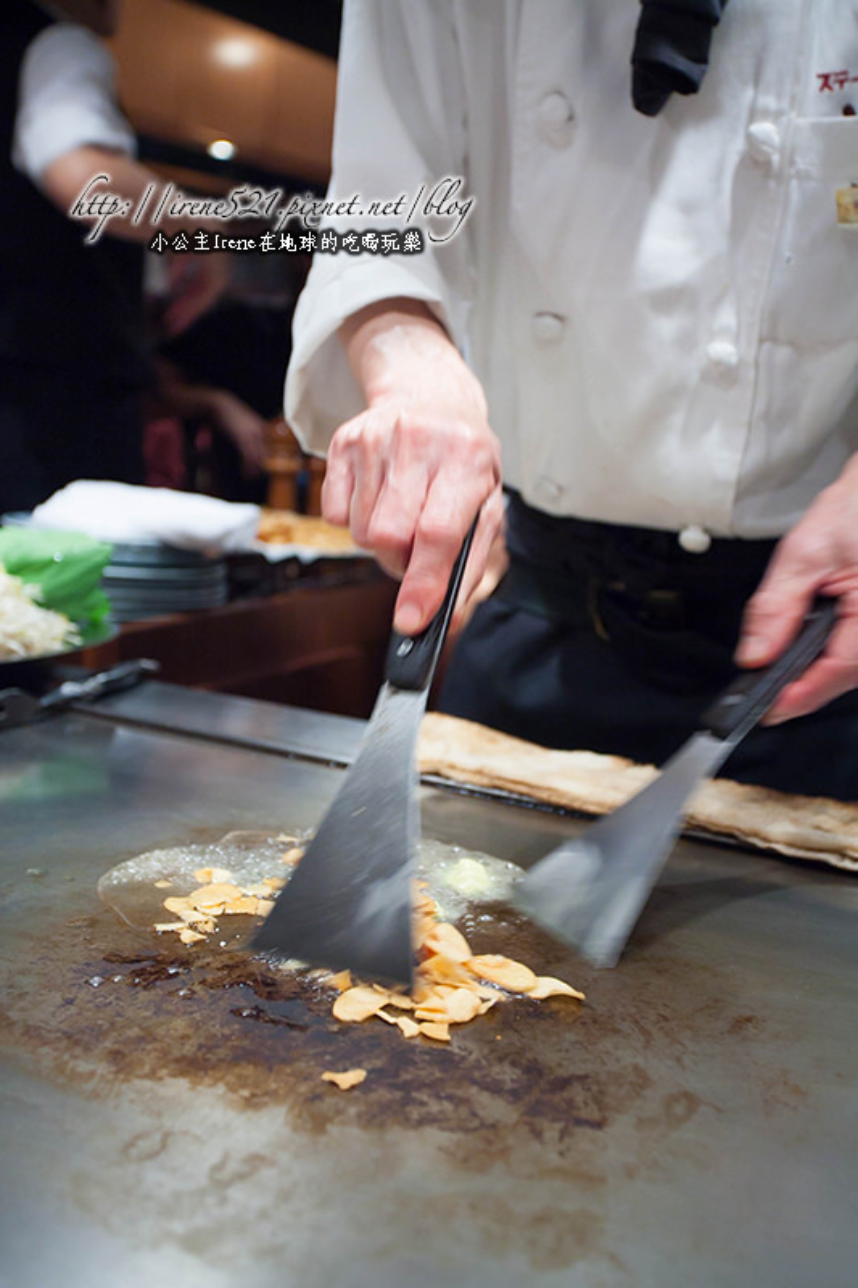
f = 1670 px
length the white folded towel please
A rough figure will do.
roughly 209 millimetres
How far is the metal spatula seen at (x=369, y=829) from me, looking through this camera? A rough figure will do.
roughly 811 millimetres
